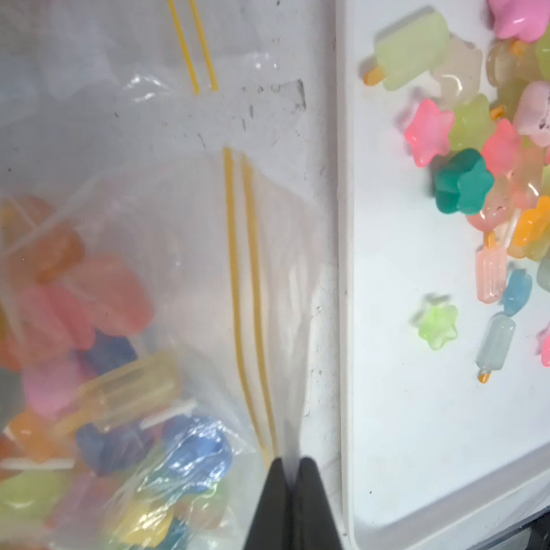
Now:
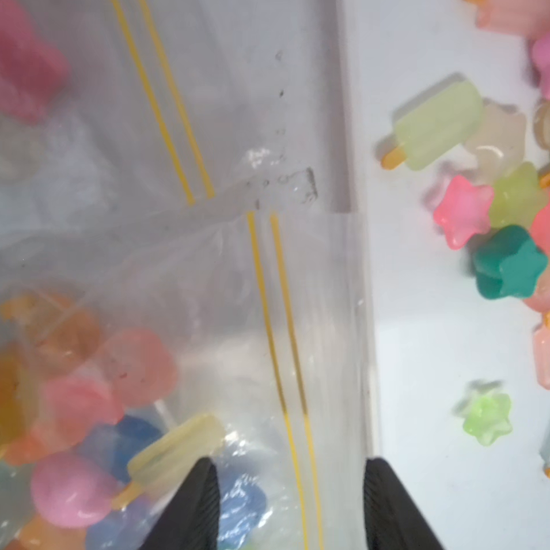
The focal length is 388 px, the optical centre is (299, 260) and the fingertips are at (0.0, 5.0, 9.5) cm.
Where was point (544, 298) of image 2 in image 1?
[488, 218]
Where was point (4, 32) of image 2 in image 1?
out of view
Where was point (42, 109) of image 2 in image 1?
out of view
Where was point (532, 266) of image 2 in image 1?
[482, 184]
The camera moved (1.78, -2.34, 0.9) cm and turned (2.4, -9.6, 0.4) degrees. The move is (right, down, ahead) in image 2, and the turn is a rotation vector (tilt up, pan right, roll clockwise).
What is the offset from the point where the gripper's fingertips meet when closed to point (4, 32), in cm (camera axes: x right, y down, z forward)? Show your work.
Same point in image 1: out of view, so can't triangulate
Depth by eye ≈ 8.2 cm
Right of the camera ≈ -6.2 cm
Down from the camera ≈ -4.5 cm
Offset = (right, down, depth) − fingertips = (-6.2, -4.5, 8.2) − (0.0, 5.0, 9.5) = (-6.2, -9.5, -1.3) cm
Would closing now pinch that exact spot? no
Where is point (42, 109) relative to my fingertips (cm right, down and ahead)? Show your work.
Same point in image 1: out of view, so can't triangulate
Depth by eye ≈ 8.9 cm
Right of the camera ≈ -5.9 cm
Down from the camera ≈ -3.2 cm
Offset = (right, down, depth) − fingertips = (-5.9, -3.2, 8.9) − (0.0, 5.0, 9.5) = (-5.9, -8.2, -0.6) cm
Would closing now pinch that exact spot? no
